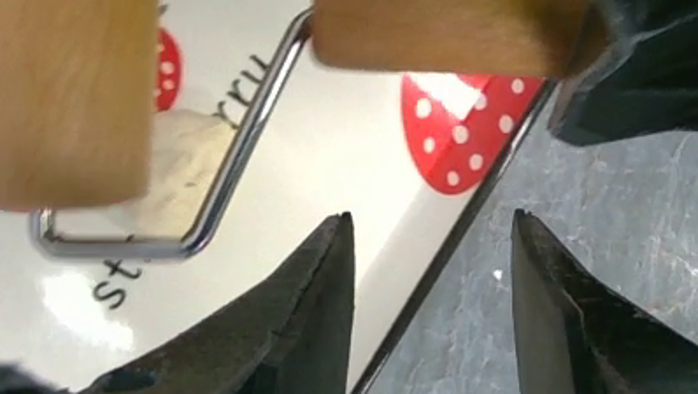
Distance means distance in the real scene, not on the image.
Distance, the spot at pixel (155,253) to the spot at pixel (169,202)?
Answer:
2.9 centimetres
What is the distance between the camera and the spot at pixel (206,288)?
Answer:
30.4 centimetres
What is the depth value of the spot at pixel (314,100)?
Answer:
30.3 centimetres
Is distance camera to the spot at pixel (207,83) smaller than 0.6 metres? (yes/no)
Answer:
yes
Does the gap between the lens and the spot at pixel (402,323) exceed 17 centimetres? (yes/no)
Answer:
yes
